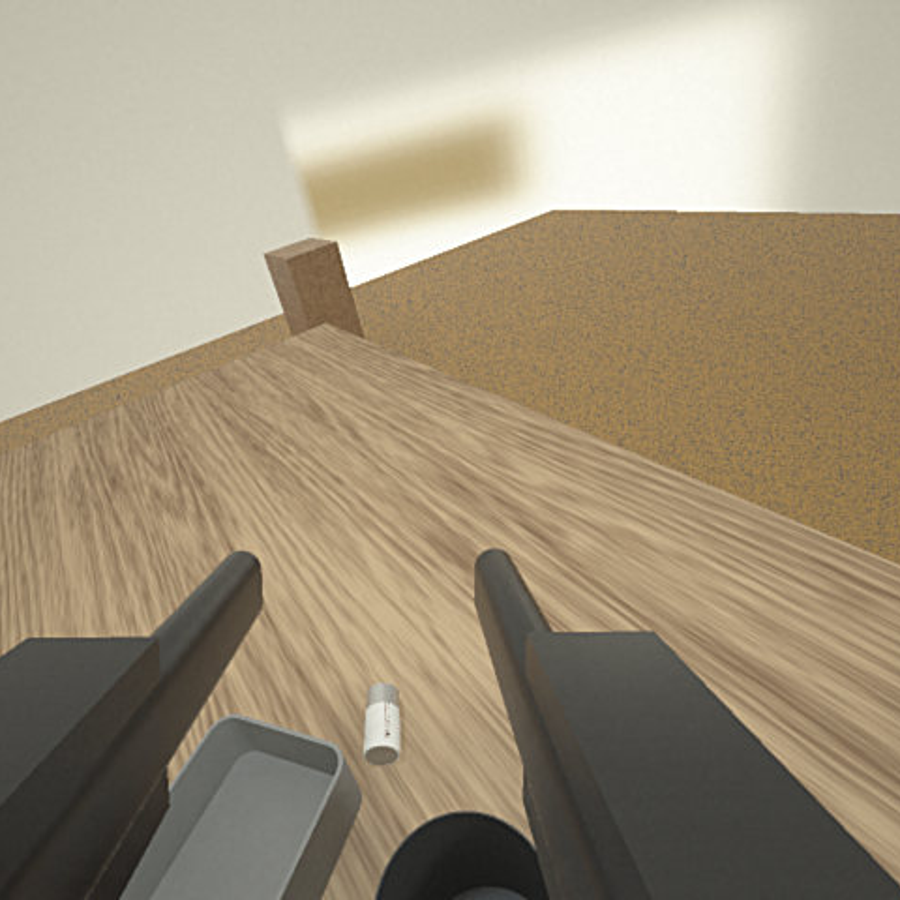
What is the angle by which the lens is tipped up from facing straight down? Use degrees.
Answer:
58°.
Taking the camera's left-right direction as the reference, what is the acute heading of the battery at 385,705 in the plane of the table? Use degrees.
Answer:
85°.
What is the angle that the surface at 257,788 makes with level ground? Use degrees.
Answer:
0°.
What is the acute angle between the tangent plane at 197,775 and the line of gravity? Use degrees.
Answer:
0°.
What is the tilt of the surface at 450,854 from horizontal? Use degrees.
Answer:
90°.
